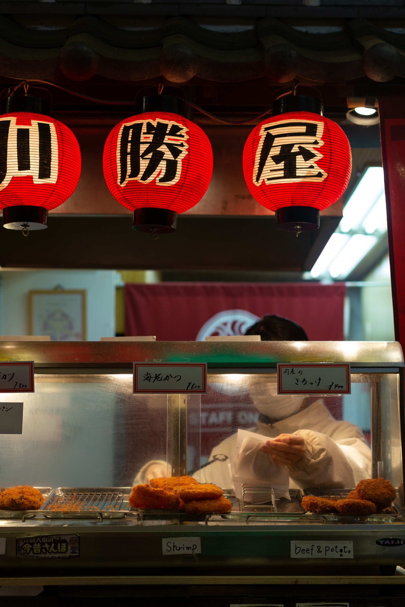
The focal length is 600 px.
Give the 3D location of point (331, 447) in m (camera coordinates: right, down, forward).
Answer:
(0.54, 0.60, 2.46)

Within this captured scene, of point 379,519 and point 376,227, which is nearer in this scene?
point 379,519

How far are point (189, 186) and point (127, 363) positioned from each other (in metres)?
0.87

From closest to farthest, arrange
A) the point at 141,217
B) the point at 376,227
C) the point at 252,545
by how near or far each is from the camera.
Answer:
the point at 252,545 < the point at 141,217 < the point at 376,227

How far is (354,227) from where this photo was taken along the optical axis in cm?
614

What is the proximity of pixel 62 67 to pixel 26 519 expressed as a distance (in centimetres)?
191

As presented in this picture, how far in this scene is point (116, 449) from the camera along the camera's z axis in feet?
8.09

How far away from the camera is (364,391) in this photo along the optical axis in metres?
2.48

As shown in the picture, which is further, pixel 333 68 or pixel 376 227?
pixel 376 227

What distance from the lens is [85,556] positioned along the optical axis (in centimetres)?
222

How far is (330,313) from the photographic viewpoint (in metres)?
6.63

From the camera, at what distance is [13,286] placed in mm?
7377

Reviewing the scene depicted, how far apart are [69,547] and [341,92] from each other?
2.61 m

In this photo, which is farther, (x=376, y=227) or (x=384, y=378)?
(x=376, y=227)

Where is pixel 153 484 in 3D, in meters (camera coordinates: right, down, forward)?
(-0.20, 0.73, 2.36)

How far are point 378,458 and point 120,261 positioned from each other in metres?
3.18

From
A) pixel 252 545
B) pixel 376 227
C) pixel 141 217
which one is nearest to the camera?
pixel 252 545

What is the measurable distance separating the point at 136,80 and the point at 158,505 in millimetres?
1878

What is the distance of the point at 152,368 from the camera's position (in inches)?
93.1

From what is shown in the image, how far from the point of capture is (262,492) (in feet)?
8.18

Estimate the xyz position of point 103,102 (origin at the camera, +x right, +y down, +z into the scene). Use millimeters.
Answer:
(-518, -1047, 3157)

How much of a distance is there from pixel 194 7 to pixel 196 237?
7.48ft

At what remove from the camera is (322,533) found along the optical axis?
2246 mm
